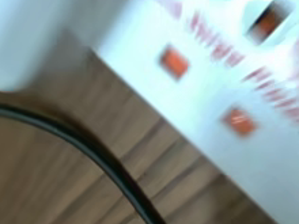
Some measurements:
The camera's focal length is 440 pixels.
The range from the camera to pixel 60,167 is 16 centimeters.
The depth at pixel 188,101 is 12 centimeters.
From the lens, pixel 108,93 is about 14 centimeters away.
Between pixel 257,129 and pixel 188,101, the distance is 2 centimeters.
Measured from the camera, pixel 211,125 is 12 centimeters away.
The picture puts pixel 257,129 at a depth of 11 centimeters.
Measured from the camera, pixel 163,84 is 12 centimeters away.
